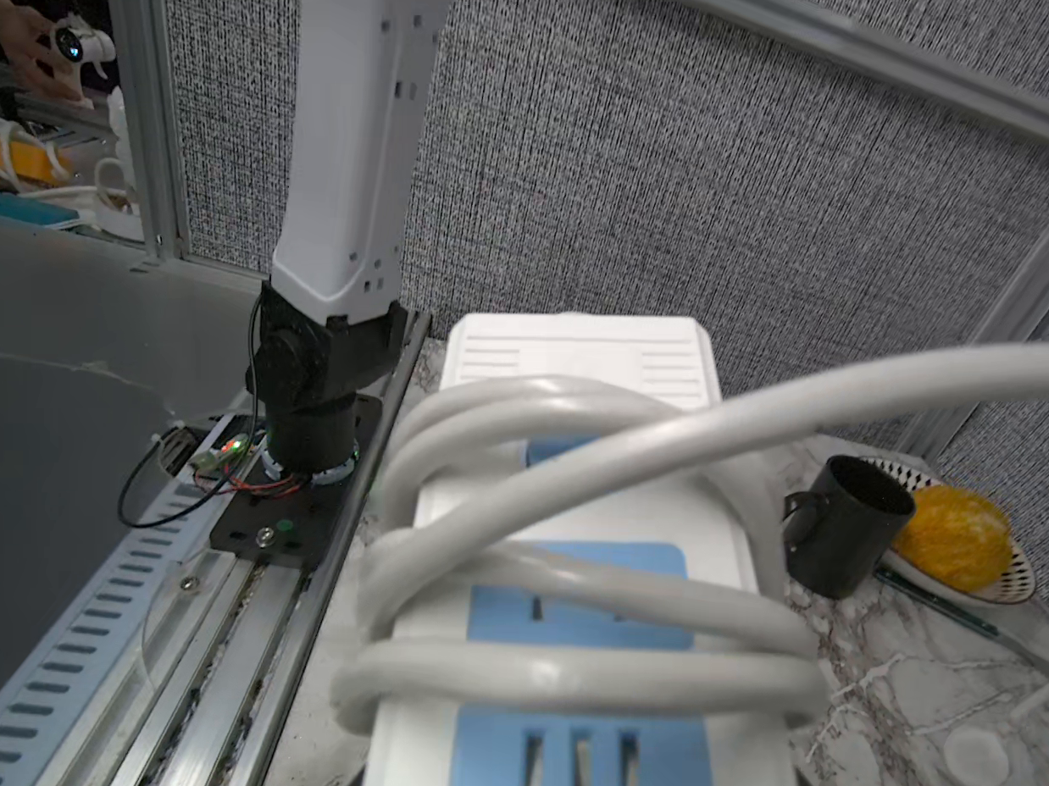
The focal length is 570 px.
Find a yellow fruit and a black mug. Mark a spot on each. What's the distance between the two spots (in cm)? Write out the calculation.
Yellow fruit: pixel (953, 544), depth ≈ 55.8 cm
Black mug: pixel (846, 516), depth ≈ 50.4 cm
Offset across the image ≈ 13.4 cm
Depth offset = 55.8 - 50.4 = 5.4 cm
Total distance = √(offset across the image² + depth offset²) = √(13.4² + 5.4²) = 14.4 cm
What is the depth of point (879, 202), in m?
0.699
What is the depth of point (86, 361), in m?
0.502
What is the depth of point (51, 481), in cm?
39.6
